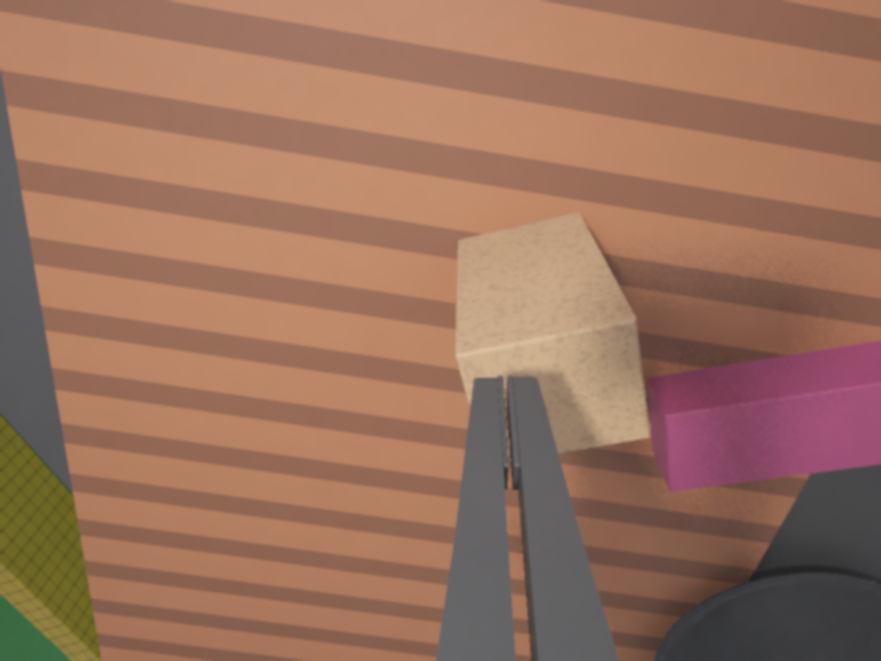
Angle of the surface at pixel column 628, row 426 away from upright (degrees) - 90 deg
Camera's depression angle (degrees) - 62 deg
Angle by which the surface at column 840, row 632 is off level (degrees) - 0 deg
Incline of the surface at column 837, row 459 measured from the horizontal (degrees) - 0 deg
